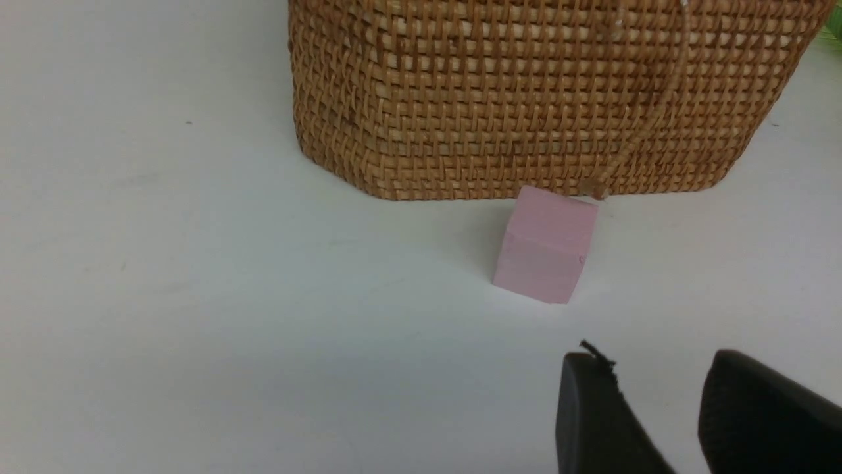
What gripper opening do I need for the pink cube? about 0.03 m
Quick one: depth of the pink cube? about 0.25 m
